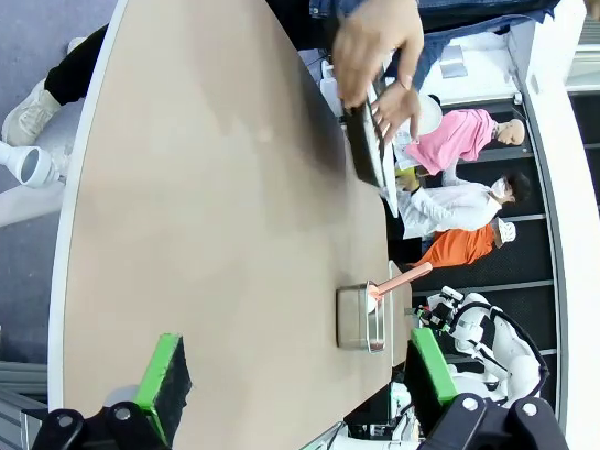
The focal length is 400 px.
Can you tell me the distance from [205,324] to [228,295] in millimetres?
45

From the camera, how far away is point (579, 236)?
3484mm

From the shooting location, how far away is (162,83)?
283mm

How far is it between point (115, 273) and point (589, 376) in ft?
15.221

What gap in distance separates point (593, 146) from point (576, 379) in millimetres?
2493

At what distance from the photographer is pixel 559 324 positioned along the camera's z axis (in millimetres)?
3595

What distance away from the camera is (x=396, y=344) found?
2.152m

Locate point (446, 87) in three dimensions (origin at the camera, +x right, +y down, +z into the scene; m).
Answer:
(1.594, -1.495, 3.983)

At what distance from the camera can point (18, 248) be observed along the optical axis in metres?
0.931

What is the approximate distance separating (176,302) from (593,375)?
4601mm

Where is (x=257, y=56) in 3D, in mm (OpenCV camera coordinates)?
(-52, -206, 458)

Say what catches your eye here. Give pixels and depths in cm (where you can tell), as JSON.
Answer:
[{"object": "tray", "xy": [361, 142]}, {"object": "table", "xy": [214, 236], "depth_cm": 33.7}, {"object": "pan", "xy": [361, 317], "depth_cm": 63.4}]

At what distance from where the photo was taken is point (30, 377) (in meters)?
0.705

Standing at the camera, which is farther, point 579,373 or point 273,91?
point 579,373

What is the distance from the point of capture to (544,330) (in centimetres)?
372.3

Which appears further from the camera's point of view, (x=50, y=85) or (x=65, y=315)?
(x=50, y=85)

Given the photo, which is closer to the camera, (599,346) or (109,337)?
(109,337)

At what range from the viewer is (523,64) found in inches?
138.98
